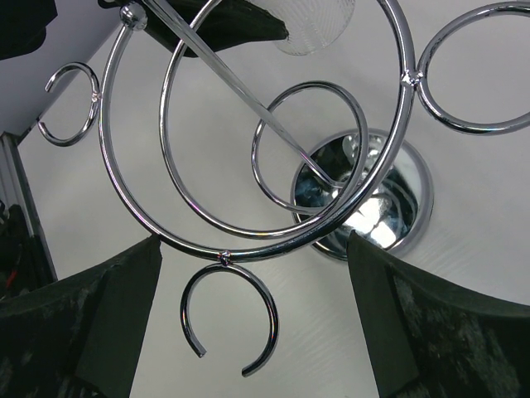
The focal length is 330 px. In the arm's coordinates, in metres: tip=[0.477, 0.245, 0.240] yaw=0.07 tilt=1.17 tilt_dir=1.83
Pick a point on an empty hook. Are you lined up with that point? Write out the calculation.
Empty hook: pixel (228, 319)
Spot straight below the gripper: (254, 243)
Error right in the image ≈ -0.142 m
Error up in the image ≈ -0.056 m
Image right, in the arm's axes = (cos(yaw), sin(yaw)) = (cos(0.07), sin(0.07)) = (0.998, 0.070)
Image up, in the arm's axes = (-sin(yaw), cos(yaw)) = (-0.070, 0.998)
Move = error right × image right + error up × image up = -0.142 × (0.998, 0.070) + (-0.056) × (-0.070, 0.998) = (-0.138, -0.066) m
Goal = tip + move = (0.477, 0.245) + (-0.138, -0.066) = (0.339, 0.179) m
Length of the move = √((-0.138)² + (-0.066)²) = 0.153 m
Lined up (within 0.02 m)? 0.153 ≥ 0.02, so no
